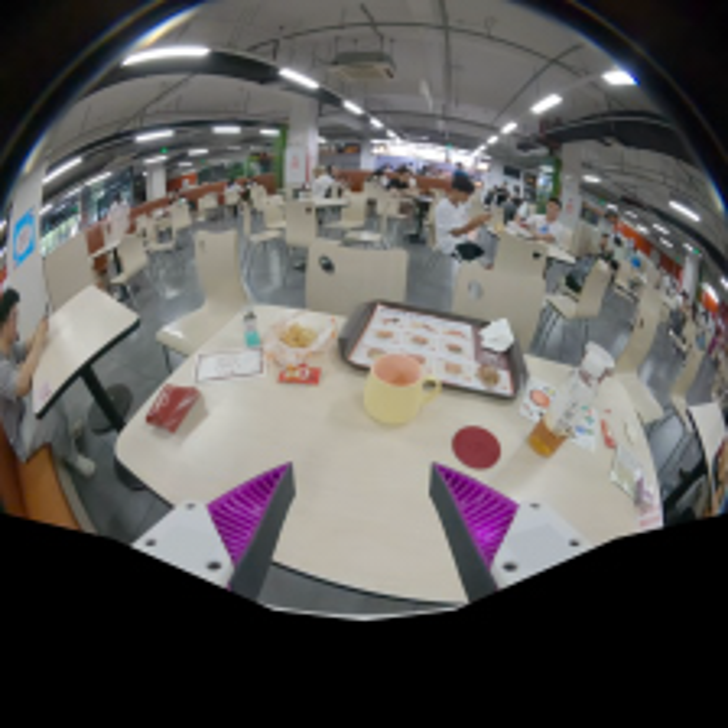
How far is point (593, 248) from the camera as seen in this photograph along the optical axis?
4.064 m

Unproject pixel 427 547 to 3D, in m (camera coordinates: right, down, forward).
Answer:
(0.083, 0.244, 0.311)

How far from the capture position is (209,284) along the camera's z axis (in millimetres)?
1351

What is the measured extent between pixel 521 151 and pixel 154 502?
30.160 feet

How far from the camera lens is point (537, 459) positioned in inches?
16.47

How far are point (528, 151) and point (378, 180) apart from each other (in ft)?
15.490

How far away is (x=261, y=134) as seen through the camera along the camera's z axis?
5261 mm

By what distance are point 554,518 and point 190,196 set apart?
8.369m

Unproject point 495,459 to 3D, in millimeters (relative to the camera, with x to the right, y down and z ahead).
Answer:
(220, 162, 421)

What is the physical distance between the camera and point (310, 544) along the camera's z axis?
0.311 m

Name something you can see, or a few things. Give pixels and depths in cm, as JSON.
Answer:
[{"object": "orange tint", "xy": [547, 440], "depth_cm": 40.3}, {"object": "patterned liner", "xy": [430, 346], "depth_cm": 65.8}, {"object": "pale translucent cup", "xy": [394, 388], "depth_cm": 42.6}, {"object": "round white table", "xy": [342, 472], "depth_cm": 40.3}, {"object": "bowl", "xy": [300, 339], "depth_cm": 60.1}, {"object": "red packet", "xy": [173, 407], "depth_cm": 42.8}]

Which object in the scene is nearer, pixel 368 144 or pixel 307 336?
pixel 307 336

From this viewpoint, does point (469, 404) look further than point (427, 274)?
No

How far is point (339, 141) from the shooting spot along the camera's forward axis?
6023 millimetres

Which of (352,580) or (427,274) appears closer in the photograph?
(352,580)

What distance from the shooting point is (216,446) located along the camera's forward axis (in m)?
0.416

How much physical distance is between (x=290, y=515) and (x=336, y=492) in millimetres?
74

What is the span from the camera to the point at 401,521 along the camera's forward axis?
0.343 metres
